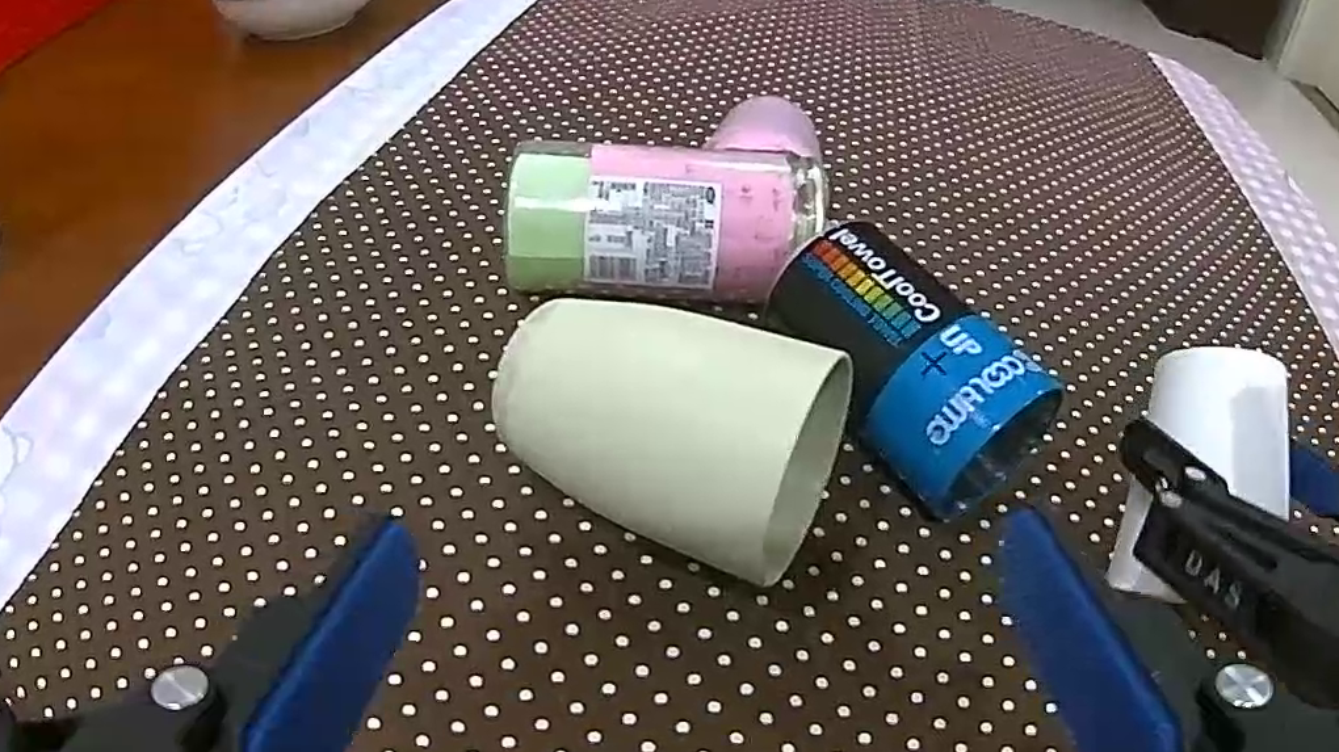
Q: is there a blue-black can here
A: yes
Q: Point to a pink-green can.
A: (662, 225)
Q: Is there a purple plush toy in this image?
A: no
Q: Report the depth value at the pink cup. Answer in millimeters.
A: 389 mm
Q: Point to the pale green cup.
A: (675, 435)
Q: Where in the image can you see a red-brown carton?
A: can't see any red-brown carton
